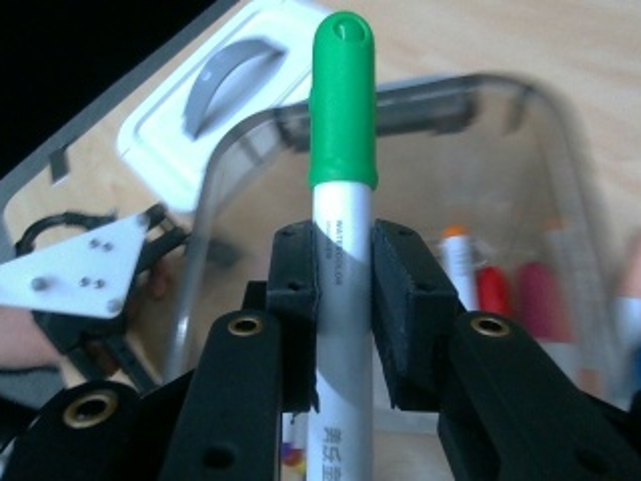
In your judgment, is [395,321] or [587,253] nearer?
[395,321]

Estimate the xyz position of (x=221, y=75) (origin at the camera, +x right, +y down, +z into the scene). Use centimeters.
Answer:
(-8.6, -14.4, 37.4)

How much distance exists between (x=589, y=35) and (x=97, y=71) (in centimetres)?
87.5

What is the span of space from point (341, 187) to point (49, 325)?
227 mm

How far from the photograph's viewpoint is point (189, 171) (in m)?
0.393

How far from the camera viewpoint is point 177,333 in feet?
0.591

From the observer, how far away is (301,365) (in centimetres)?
8.0

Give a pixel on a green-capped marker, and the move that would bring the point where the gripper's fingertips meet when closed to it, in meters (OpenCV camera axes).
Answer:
(341,189), offset (0.001, -0.018, -0.013)

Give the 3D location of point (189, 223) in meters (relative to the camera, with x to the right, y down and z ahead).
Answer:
(-0.114, -0.015, 0.372)

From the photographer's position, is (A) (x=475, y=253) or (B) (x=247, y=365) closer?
(B) (x=247, y=365)

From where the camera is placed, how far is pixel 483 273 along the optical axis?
268 mm

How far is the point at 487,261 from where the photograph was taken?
0.286 metres

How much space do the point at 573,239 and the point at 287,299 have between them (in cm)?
12.3

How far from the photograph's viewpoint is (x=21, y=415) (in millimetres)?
522

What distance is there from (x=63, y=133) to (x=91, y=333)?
2.932 ft

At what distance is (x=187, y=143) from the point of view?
40.8 cm

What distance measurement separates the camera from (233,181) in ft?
0.750

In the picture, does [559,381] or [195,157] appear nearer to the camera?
[559,381]
